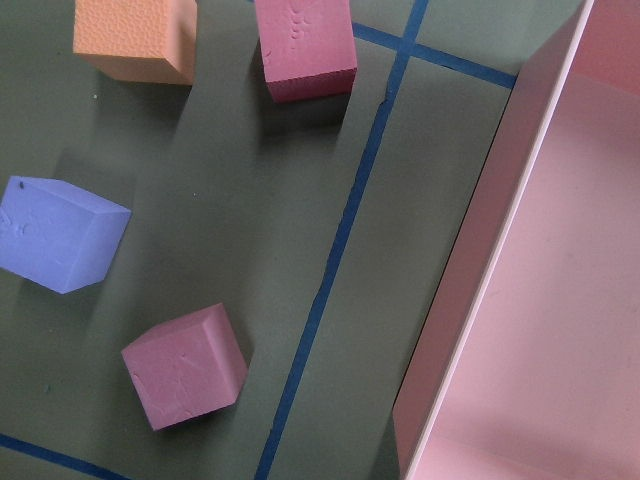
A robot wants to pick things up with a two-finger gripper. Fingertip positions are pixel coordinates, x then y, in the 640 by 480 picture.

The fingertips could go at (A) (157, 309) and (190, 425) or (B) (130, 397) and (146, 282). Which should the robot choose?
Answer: A

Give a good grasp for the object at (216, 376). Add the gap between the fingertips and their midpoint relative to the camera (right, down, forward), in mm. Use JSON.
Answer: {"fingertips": [[137, 330], [253, 370]], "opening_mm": 90, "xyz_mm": [-92, 82, 339]}

